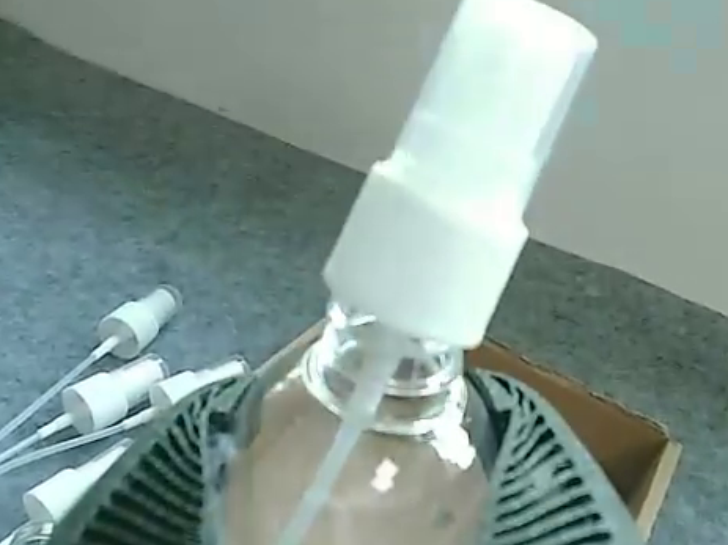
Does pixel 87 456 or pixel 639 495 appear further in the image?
pixel 87 456

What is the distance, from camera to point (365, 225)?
0.286ft

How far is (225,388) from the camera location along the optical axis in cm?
10.8

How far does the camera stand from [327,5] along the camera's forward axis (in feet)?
1.556

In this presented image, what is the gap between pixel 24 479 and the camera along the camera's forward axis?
0.924 ft

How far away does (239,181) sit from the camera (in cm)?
48.5

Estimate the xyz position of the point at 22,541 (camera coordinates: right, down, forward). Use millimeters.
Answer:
(-118, 93, 253)

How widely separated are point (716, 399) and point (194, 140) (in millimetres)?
382

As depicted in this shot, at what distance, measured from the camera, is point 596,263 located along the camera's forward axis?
1.495 ft

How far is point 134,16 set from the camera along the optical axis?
0.569 m

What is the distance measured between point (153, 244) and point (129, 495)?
0.347m

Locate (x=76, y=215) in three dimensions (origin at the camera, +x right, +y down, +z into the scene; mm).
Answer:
(-171, -34, 429)

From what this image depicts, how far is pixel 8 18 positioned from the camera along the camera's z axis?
648mm

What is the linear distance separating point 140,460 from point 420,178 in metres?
0.049

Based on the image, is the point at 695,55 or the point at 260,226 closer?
the point at 695,55

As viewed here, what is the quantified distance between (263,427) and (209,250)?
330 mm

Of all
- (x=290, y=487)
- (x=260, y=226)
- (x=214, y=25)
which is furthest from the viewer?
(x=214, y=25)

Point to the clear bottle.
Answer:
(340, 509)
